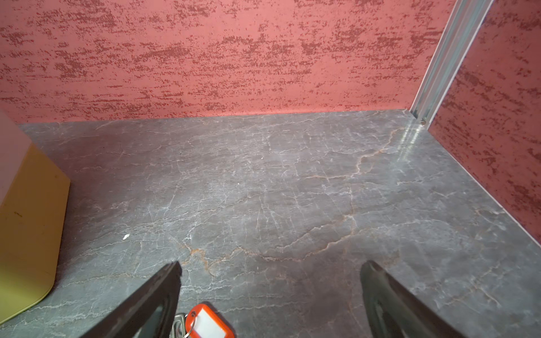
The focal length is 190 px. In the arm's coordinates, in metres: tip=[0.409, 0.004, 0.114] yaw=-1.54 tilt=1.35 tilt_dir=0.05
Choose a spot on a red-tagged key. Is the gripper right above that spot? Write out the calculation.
Red-tagged key: at (209, 326)
Spot straight below the gripper: (278, 330)
Offset right in the picture ≈ -0.058 m
Offset up in the picture ≈ 0.002 m
Picture right, in the arm's axes = (cos(yaw), sin(yaw)) = (cos(-1.54), sin(-1.54)) = (0.031, -1.000)
Picture up, in the arm's axes = (-sin(yaw), cos(yaw)) = (1.000, 0.031)
Move = offset right × picture right + offset up × picture up = -0.058 × (0.031, -1.000) + 0.002 × (1.000, 0.031) = (0.000, 0.058) m
Target = tip + move = (0.409, 0.004) + (0.000, 0.058) = (0.409, 0.062) m
Length of the move = √(0.000² + 0.058²) = 0.058 m
Lined up (within 0.02 m)? 0.058 ≥ 0.02, so no
